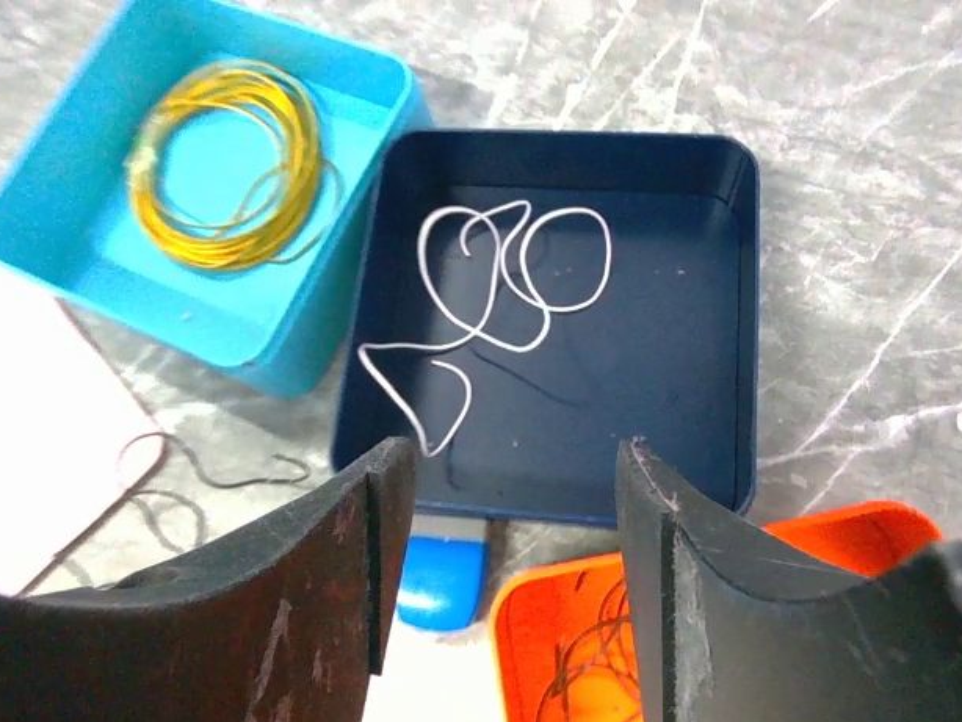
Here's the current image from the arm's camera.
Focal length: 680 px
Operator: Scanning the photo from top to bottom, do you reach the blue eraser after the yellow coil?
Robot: yes
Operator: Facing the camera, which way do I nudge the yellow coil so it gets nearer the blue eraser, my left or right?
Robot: left
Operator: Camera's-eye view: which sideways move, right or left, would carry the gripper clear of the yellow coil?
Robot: right
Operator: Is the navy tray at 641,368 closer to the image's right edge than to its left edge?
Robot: yes
